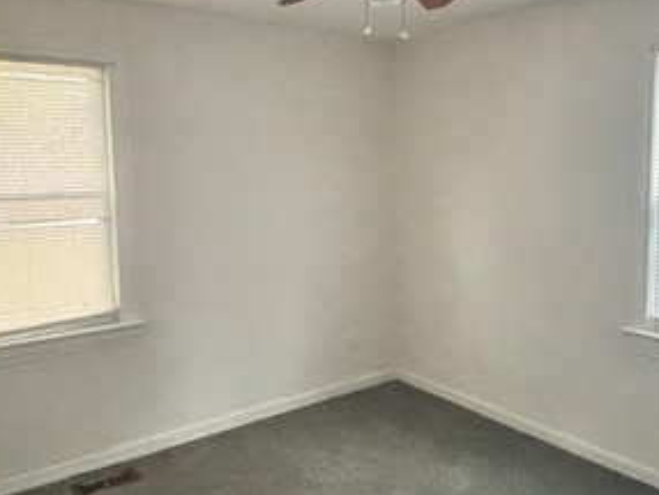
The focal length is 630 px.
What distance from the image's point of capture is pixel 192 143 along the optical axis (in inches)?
140

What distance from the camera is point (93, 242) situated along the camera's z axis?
3.37 meters

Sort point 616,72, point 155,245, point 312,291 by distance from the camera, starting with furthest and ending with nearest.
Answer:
1. point 312,291
2. point 155,245
3. point 616,72

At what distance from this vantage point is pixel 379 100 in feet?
14.0

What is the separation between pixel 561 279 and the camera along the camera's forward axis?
10.9 feet

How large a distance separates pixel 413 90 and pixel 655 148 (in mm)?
1719

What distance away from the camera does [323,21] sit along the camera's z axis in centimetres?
368

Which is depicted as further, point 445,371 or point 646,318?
point 445,371

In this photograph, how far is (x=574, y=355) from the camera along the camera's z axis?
10.9 feet

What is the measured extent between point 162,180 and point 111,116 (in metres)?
0.42

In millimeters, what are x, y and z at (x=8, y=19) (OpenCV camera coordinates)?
(-1465, -1057, 2988)

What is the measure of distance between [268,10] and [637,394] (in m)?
2.80

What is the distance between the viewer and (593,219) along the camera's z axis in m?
3.13

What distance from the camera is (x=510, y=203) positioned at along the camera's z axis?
3.55 meters

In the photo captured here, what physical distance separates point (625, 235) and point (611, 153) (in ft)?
1.37

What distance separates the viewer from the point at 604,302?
3.13 metres

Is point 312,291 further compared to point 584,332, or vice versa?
point 312,291

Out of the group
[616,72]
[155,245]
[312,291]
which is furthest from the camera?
[312,291]

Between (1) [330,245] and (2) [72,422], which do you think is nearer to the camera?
(2) [72,422]

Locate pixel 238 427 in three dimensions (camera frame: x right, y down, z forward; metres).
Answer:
(-0.53, 1.08, 3.88)

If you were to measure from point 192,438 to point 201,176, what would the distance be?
1.51 m

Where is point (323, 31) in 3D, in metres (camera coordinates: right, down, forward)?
(-0.02, -1.37, 3.92)

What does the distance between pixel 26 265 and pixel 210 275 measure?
946 millimetres
